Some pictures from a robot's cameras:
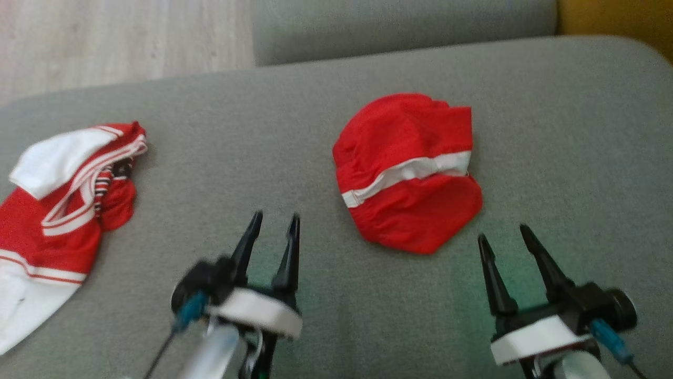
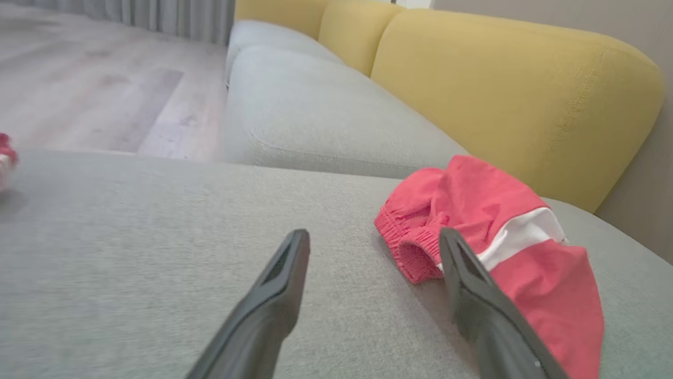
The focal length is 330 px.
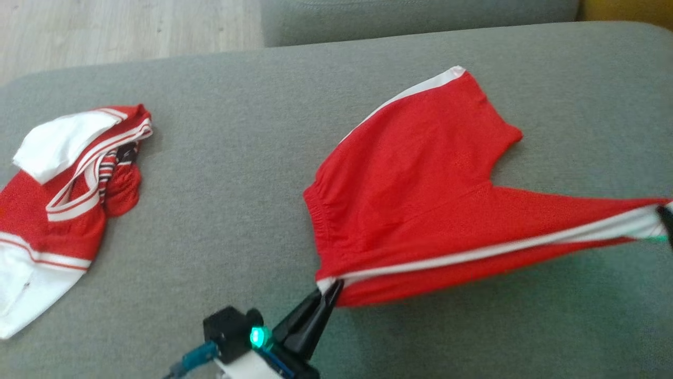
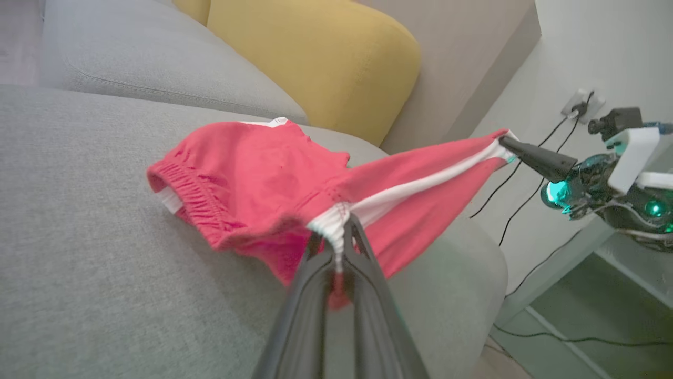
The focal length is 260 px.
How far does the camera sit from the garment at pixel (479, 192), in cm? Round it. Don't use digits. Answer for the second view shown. twenty-four centimetres
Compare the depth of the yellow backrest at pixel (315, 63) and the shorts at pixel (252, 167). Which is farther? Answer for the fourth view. the yellow backrest
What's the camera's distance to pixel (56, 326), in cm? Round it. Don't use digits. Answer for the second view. sixteen centimetres
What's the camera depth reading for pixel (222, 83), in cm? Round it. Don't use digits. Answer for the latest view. sixty centimetres
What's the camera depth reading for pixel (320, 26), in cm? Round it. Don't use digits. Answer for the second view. two hundred sixty centimetres
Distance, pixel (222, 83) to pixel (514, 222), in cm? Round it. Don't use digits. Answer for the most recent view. one hundred six centimetres
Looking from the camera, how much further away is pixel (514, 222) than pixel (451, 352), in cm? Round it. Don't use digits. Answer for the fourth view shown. seventy-one centimetres
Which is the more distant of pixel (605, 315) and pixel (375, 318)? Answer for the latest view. pixel (605, 315)
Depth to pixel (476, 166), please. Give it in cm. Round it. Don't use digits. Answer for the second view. twenty-five centimetres
